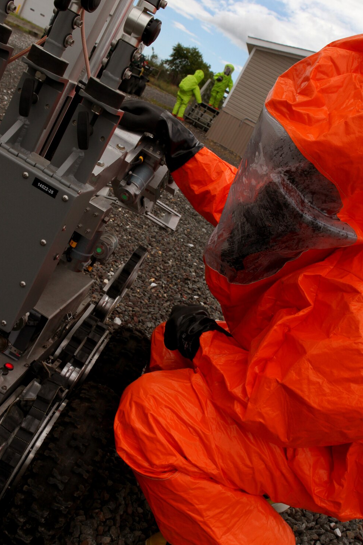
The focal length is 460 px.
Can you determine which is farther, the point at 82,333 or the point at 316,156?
the point at 82,333

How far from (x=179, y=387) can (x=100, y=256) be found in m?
1.15

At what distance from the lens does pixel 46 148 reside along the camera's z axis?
227cm

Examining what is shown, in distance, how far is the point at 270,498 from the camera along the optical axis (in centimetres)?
221

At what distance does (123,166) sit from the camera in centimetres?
233

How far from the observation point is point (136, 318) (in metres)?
4.47

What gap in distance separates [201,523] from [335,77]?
1.84 meters

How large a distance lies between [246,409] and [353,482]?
0.54 meters

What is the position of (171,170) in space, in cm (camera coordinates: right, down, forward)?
(-6, -59, 269)

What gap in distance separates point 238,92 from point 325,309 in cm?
2163

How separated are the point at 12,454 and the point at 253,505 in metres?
1.07

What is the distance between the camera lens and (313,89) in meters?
1.71

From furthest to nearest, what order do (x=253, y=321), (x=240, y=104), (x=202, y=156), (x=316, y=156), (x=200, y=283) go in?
(x=240, y=104) → (x=200, y=283) → (x=202, y=156) → (x=253, y=321) → (x=316, y=156)

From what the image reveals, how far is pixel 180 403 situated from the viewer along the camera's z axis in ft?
6.57

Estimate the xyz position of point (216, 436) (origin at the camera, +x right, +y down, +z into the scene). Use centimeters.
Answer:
(15, 70, 198)

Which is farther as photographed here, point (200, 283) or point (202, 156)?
point (200, 283)

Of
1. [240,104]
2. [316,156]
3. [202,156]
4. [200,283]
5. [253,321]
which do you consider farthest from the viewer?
[240,104]

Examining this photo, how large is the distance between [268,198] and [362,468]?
3.81 ft

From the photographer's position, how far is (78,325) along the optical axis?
2.72m

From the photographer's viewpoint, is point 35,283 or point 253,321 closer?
point 35,283

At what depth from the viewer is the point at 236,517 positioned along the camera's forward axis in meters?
1.99

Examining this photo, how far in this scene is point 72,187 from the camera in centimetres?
168

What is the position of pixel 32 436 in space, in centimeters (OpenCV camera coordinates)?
(-63, 69, 191)
